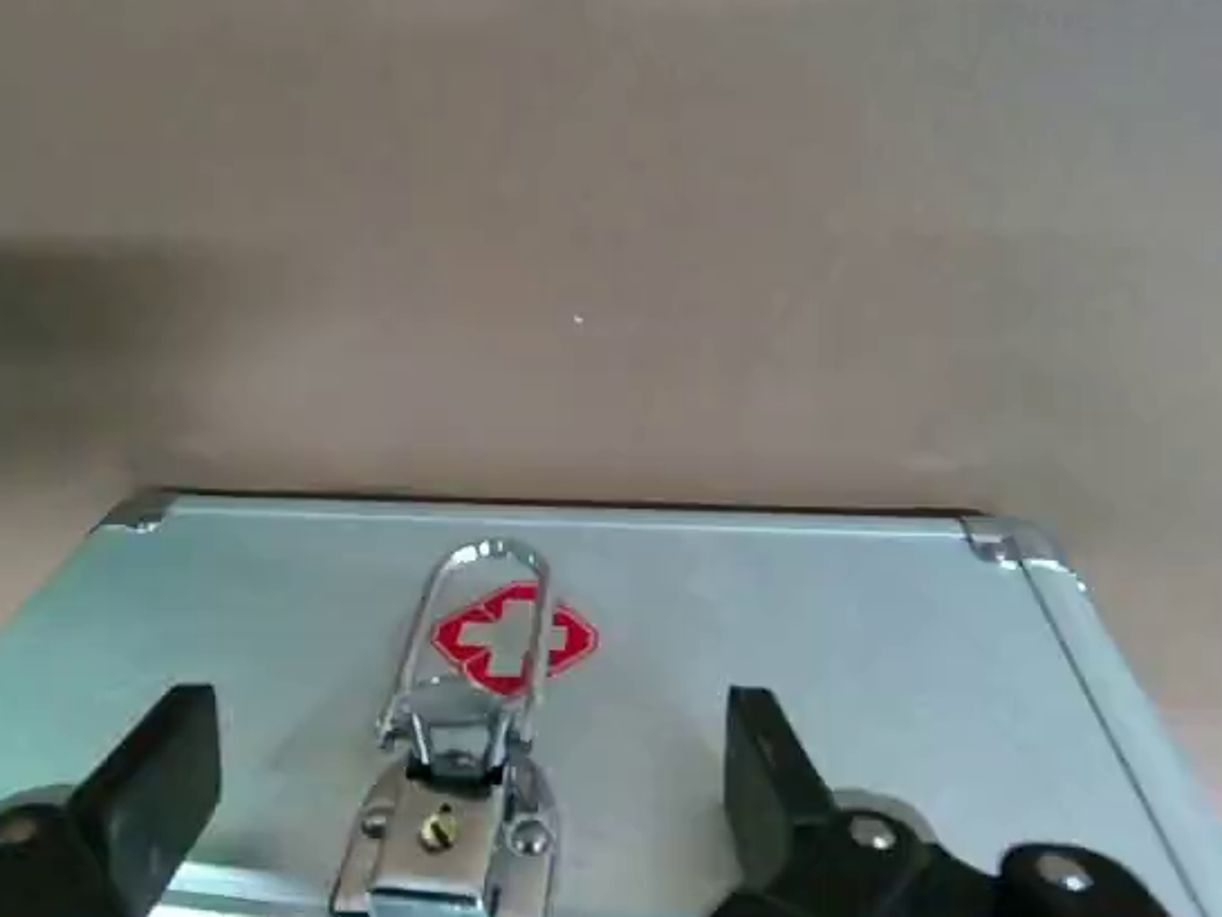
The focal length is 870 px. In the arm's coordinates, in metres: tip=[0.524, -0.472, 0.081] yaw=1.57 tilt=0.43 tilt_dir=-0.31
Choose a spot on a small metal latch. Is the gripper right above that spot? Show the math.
Small metal latch: pixel (458, 823)
Spot straight below the gripper: (478, 702)
Error right in the image ≈ 0.003 m
Error up in the image ≈ 0.004 m
Image right, in the arm's axes = (cos(yaw), sin(yaw)) = (cos(1.57), sin(1.57)) = (0.001, 1.000)
Image up, in the arm's axes = (-sin(yaw), cos(yaw)) = (-1.000, 0.001)
Move = error right × image right + error up × image up = 0.003 × (0.001, 1.000) + 0.004 × (-1.000, 0.001) = (-0.004, 0.003) m
New position = tip + move = (0.524, -0.472) + (-0.004, 0.003) = (0.520, -0.469) m
Distance to move = √((-0.004)² + 0.003²) = 0.005 m
Lined up (within 0.02 m)? 0.005 < 0.02, so yes
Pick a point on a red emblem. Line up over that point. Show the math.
Red emblem: pixel (467, 637)
Spot straight below the gripper: (478, 702)
Error right in the image ≈ -0.007 m
Error up in the image ≈ -0.007 m, after correcting for the viewing angle (in raw pixels, the point is above the landing spot)
Image right, in the arm's axes = (cos(yaw), sin(yaw)) = (cos(1.57), sin(1.57)) = (0.001, 1.000)
Image up, in the arm's axes = (-sin(yaw), cos(yaw)) = (-1.000, 0.001)
Move = error right × image right + error up × image up = -0.007 × (0.001, 1.000) + (-0.007) × (-1.000, 0.001) = (0.007, -0.007) m
New position = tip + move = (0.524, -0.472) + (0.007, -0.007) = (0.531, -0.479) m
Distance to move = √(0.007² + (-0.007)²) = 0.010 m
Lined up before moving (within 0.02 m)? 0.010 < 0.02, so yes
